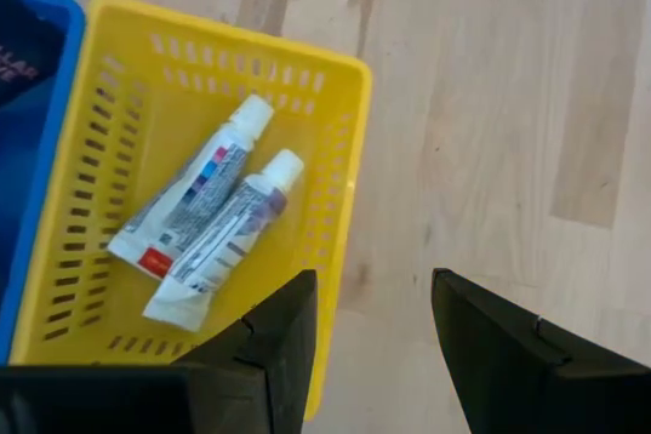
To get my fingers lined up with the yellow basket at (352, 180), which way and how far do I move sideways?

Estimate: 0.004 metres left.

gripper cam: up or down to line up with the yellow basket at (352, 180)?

Shift up.

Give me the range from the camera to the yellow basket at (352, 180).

Looks like 0.162 metres.

